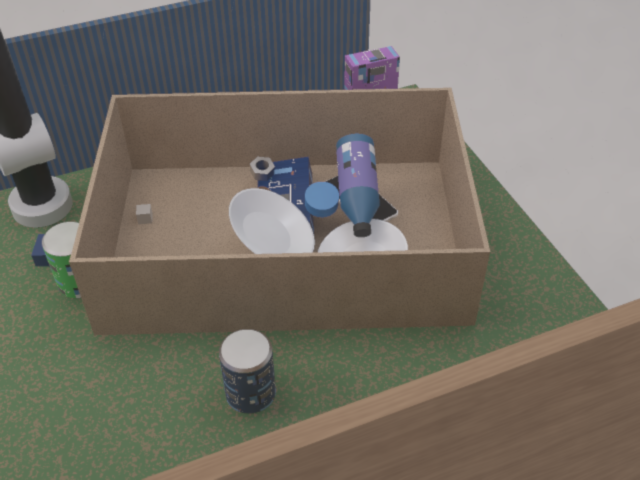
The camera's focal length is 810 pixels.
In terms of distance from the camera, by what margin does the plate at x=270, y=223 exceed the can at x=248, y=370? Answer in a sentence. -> The depth of the plate at x=270, y=223 exceeds that of the can at x=248, y=370 by 0.25 m.
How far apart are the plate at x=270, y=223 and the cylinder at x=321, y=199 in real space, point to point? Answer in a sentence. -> The direct distance between the plate at x=270, y=223 and the cylinder at x=321, y=199 works out to 0.10 m.
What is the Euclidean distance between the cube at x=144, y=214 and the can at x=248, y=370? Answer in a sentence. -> The 3D distance between the cube at x=144, y=214 and the can at x=248, y=370 comes to 0.45 m.
